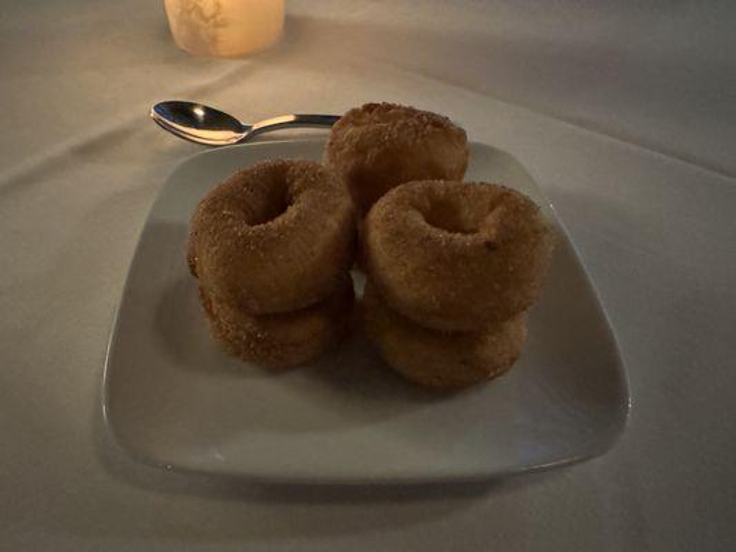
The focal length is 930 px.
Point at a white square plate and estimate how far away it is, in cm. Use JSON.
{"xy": [348, 381], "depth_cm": 33.0}
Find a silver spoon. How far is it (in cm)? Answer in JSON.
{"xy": [224, 123], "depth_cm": 48.6}
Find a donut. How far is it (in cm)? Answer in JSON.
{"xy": [456, 253], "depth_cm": 31.0}
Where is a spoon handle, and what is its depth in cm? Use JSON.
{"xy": [292, 123], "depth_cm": 48.7}
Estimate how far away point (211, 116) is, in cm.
48.9
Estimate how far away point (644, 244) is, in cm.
41.2
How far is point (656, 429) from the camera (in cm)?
32.8
